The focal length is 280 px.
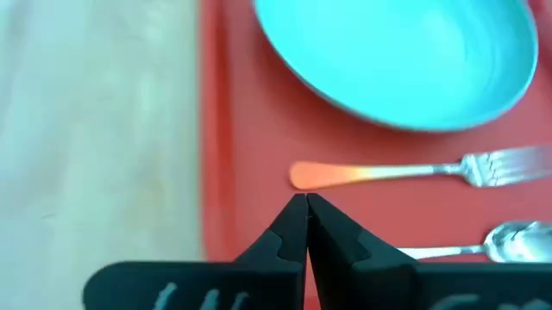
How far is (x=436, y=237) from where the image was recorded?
0.644 ft

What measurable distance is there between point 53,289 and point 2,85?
15.3 cm

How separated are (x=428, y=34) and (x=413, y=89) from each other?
6.8 cm

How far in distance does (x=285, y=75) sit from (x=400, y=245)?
156mm

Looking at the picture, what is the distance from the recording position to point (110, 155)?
0.19 m

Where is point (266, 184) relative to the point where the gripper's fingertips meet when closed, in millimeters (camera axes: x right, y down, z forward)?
(-18, 2, 87)

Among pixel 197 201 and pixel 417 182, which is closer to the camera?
pixel 197 201

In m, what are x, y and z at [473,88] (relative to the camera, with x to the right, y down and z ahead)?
(0.165, -0.057, 0.232)

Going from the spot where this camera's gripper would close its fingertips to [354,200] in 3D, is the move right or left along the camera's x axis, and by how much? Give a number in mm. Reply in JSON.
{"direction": "right", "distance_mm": 45}

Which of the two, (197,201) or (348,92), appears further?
(348,92)

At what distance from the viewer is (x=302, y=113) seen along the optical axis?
0.722 ft

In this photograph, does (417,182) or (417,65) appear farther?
(417,65)

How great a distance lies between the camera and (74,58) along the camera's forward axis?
0.714 feet

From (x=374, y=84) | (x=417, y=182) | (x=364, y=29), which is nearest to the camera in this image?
(x=417, y=182)

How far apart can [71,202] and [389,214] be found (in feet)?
0.71

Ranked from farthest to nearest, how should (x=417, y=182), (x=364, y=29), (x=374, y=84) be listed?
(x=364, y=29)
(x=374, y=84)
(x=417, y=182)

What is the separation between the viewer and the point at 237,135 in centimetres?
20.7

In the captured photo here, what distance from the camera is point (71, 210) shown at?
178 mm

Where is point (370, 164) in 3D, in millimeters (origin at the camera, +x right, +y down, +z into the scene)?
(71, 7, 210)

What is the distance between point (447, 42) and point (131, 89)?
0.917ft

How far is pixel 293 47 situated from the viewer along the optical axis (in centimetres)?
23.1

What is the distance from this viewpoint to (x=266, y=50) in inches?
9.35

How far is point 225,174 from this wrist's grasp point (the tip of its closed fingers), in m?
0.10

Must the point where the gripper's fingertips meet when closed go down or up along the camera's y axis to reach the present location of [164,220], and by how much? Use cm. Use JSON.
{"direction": "down", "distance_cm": 2.4}

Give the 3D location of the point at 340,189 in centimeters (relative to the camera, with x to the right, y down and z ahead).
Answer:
(4.6, 2.4, 20.1)

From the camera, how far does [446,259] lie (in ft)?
0.62

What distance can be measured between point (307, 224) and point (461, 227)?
17.9 centimetres
